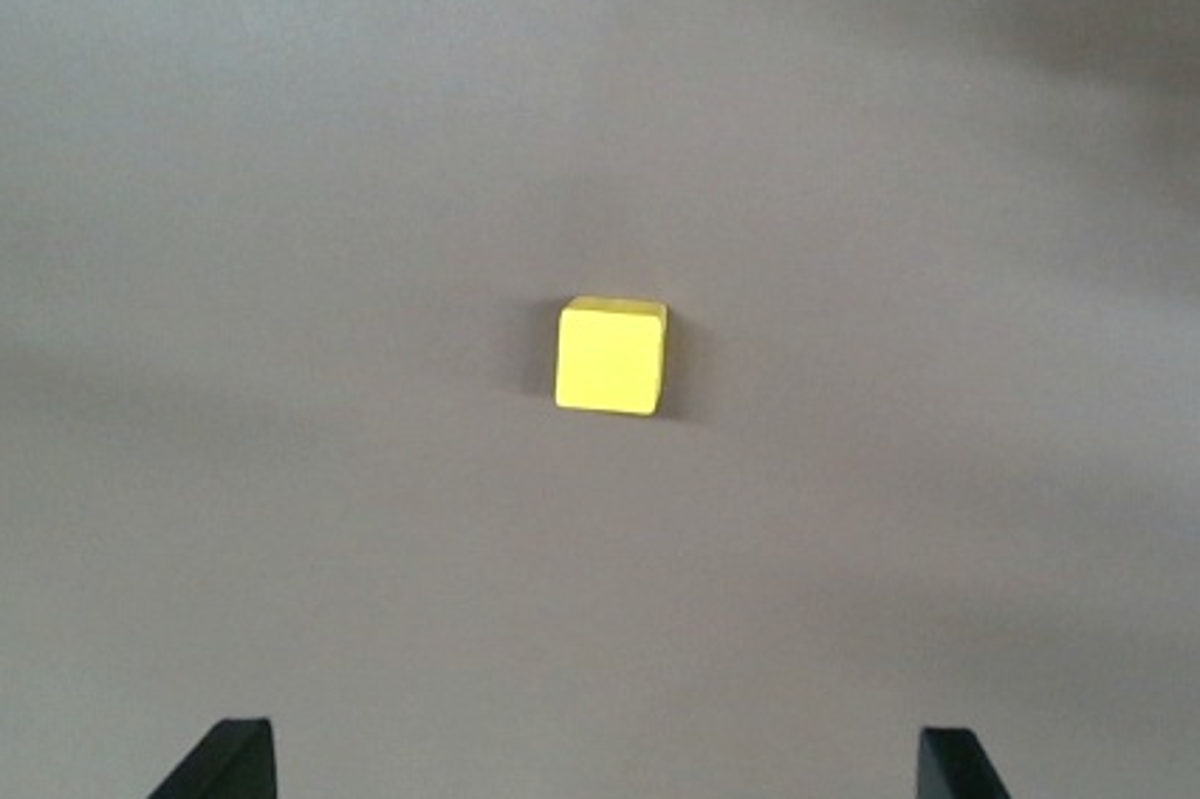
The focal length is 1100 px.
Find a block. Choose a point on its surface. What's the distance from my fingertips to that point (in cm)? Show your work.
Where the fingertips would meet: pixel (607, 755), depth ≈ 16.4 cm
Block: pixel (611, 340), depth ≈ 53.5 cm
Forward = object depth - fingertip depth = 53.5 - 16.4 = 37.1 cm
Right of the fingertips ≈ -2.2 cm
Down from the fingertips ≈ -6.8 cm
Total distance = √(forward² + right² + down²) = √(37.1² + (-2.2)² + (-6.8)²) = 37.8 cm
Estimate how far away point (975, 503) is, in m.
0.595
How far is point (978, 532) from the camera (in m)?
0.599
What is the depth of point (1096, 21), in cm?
54.5
